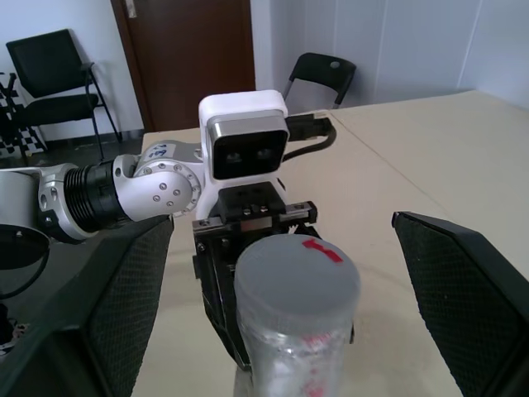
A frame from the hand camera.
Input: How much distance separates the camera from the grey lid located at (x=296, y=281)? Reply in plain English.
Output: Relative to the camera, the grey lid located at (x=296, y=281) sits at a depth of 4.2 inches.
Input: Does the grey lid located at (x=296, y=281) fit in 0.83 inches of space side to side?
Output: no
